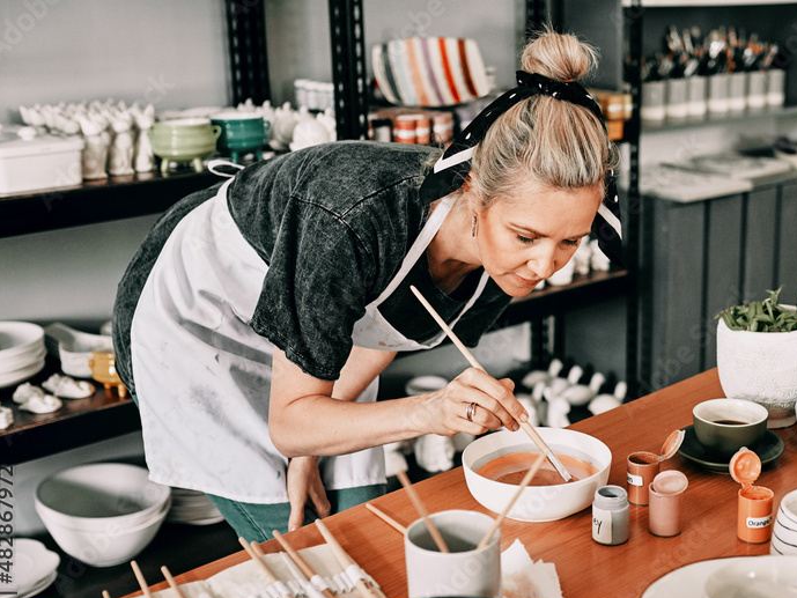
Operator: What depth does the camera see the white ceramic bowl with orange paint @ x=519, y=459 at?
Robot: Roughly 5.8 feet.
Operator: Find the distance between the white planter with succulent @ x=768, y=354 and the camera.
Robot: Roughly 6.2 feet.
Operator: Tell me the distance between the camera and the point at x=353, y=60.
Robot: It's 9.0 feet away.
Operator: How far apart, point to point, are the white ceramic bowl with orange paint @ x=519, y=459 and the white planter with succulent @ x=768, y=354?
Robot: It comes to 1.2 feet.
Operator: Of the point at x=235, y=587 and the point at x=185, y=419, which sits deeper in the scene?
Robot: I'd go with the point at x=185, y=419.
